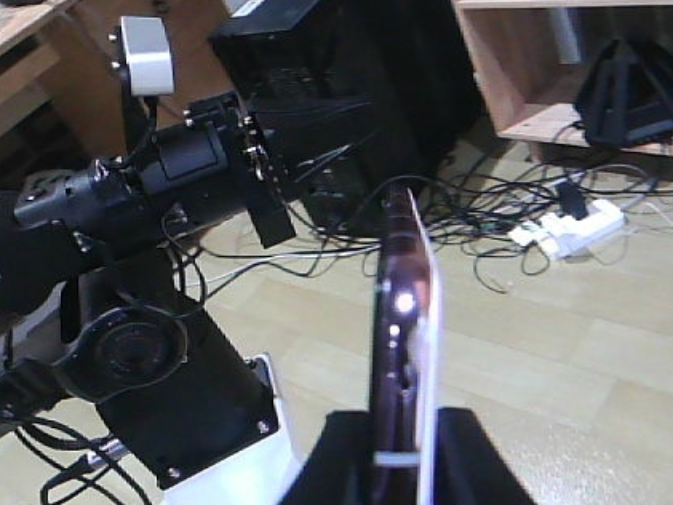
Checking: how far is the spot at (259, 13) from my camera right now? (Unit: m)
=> 1.77 meters.
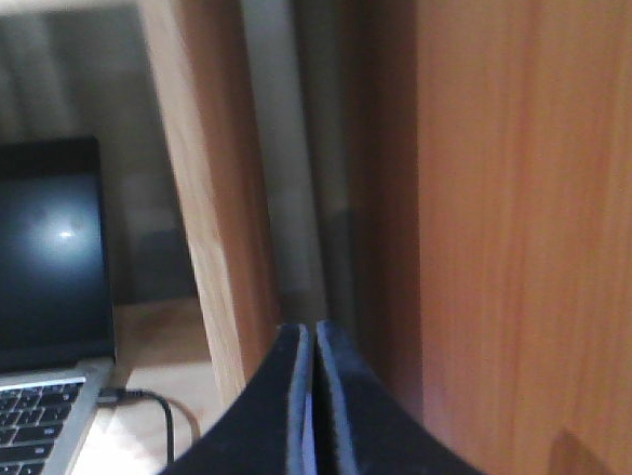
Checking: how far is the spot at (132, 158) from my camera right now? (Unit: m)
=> 0.58 meters.
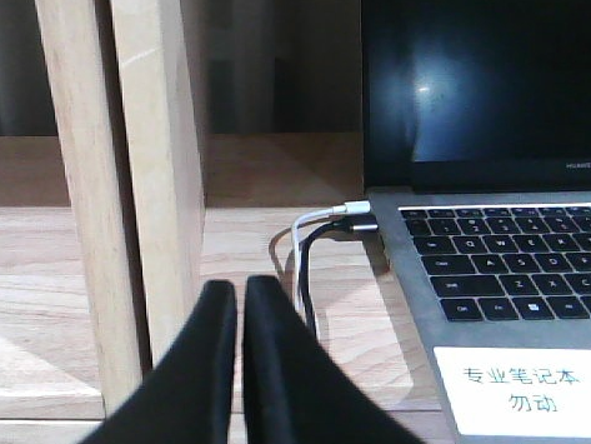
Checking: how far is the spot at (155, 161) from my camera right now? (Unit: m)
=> 0.24 meters.
